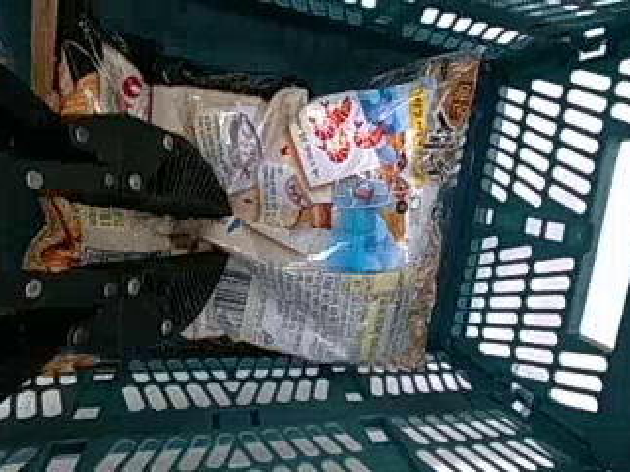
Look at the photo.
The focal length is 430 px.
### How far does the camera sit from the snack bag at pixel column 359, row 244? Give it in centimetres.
About 23.0cm from the camera.

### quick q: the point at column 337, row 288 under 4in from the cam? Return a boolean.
False

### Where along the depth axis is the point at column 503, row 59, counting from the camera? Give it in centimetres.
Close to 27.9cm.

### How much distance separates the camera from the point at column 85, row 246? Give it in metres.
That's 0.204m.

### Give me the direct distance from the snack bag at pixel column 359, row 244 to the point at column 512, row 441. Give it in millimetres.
It comes to 138mm.

